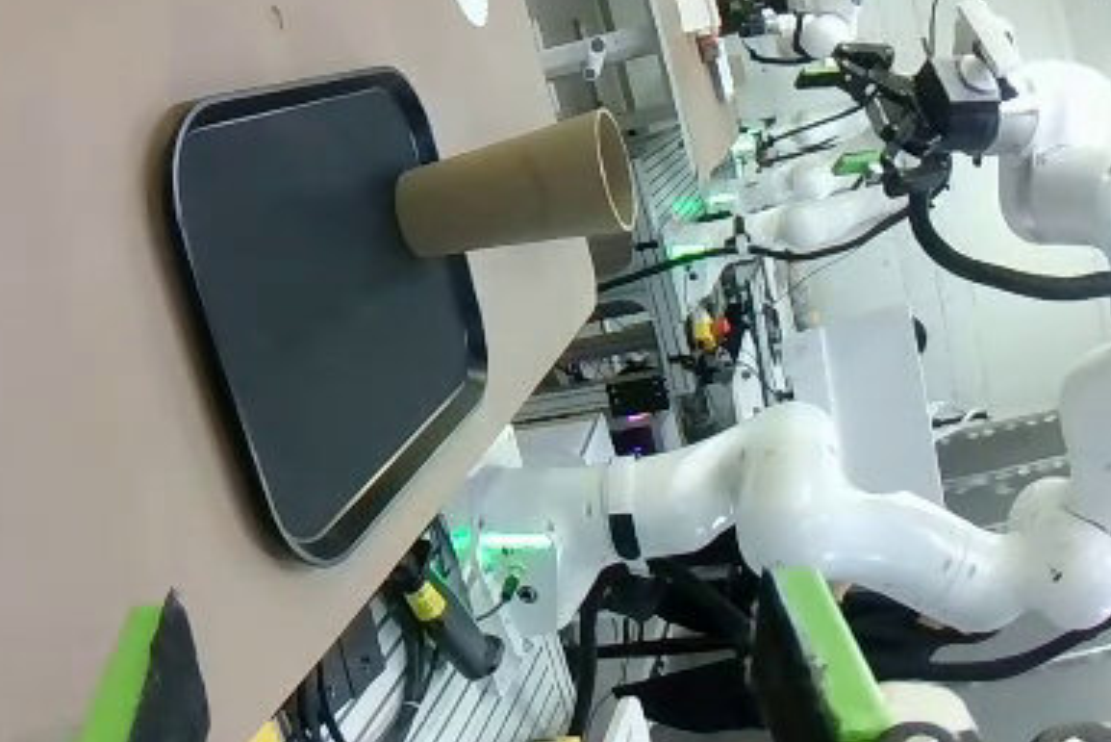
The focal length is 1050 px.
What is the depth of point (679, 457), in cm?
106.8
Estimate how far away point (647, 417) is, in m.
2.783
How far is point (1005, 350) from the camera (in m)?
4.888
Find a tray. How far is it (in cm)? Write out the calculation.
Location: (344, 339)
Edges: (274, 90), (389, 505)
Size in pixels = sqrt((389 - 274)^2 + (505 - 90)^2) = 431 px
Actual size ≈ 26.2 cm
Depth = focal length * actual size / size in pixels = 1050 * 26.2 / 431 = 63.8 cm
